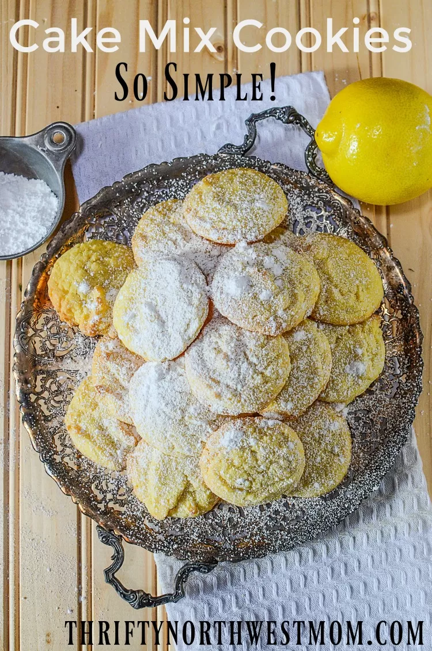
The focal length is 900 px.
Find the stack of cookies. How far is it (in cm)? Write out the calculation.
Pixel: (220, 348)
Endpoints: (202, 512), (241, 168)
Apparent size = sqrt((241 - 202)**2 + (512 - 168)**2) = 346 px
True size ~ 20.3 cm
Distance from the camera = focal length * true size / apparent size = 900 * 20.3 / 346 = 52.8 cm
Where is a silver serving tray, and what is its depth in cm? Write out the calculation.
Pixel: (69, 349)
Endpoints: (84, 513), (354, 208)
Apparent size = sqrt((354 - 84)**2 + (513 - 208)**2) = 407 px
True size ~ 25.7 cm
Distance from the camera = focal length * true size / apparent size = 900 * 25.7 / 407 = 56.8 cm
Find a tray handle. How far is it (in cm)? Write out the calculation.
Pixel: (140, 595)
Endpoints: (110, 565), (183, 587)
Apparent size = sqrt((183 - 110)**2 + (587 - 565)**2) = 76 px
True size ~ 4.8 cm
Distance from the camera = focal length * true size / apparent size = 900 * 4.8 / 76 = 56.8 cm
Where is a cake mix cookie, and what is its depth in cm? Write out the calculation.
Pixel: (160, 306)
Endpoints: (140, 355), (183, 258)
Apparent size = sqrt((183 - 140)**2 + (355 - 258)**2) = 106 px
True size ~ 6.1 cm
Distance from the camera = focal length * true size / apparent size = 900 * 6.1 / 106 = 51.8 cm
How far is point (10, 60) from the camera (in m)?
0.642
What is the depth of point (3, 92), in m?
0.638
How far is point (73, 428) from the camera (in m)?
0.544
